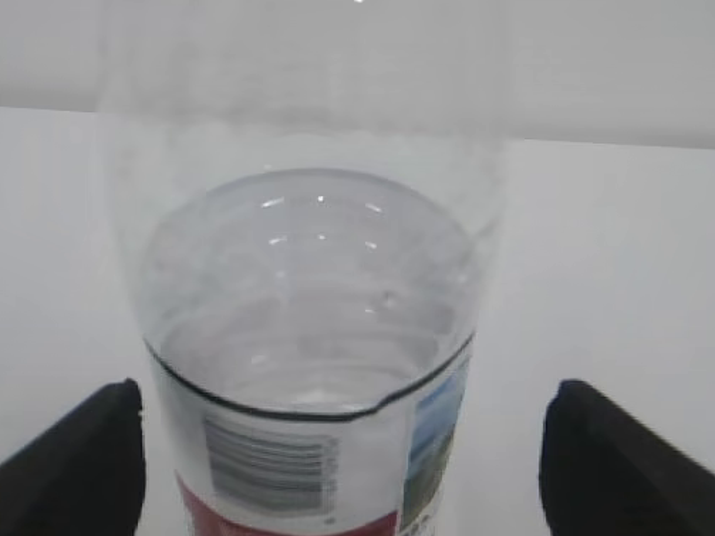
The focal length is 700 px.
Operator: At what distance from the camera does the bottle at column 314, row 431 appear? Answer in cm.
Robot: 10.7
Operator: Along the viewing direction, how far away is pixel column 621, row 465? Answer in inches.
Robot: 3.5
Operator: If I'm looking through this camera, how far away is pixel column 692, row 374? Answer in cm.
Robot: 27.3
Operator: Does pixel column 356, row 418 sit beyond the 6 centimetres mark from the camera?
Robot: Yes.
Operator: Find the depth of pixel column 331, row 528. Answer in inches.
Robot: 5.0
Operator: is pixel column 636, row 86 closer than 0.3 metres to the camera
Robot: No.
